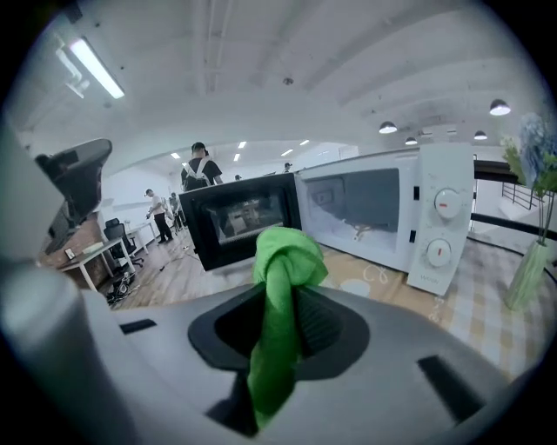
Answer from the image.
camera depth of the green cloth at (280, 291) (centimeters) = 9.3
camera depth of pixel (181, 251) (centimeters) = 247.5
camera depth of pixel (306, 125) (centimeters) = 325.7
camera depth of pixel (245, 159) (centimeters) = 487.3
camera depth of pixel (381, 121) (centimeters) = 318.3
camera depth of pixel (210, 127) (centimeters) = 238.0
